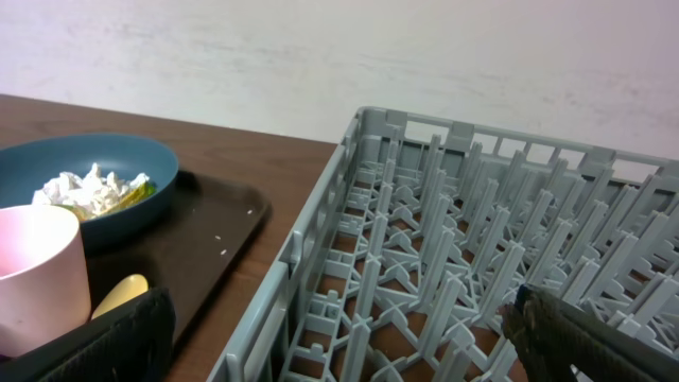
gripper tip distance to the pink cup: 21 cm
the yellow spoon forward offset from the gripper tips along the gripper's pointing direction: 15 cm
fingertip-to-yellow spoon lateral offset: left 17 cm
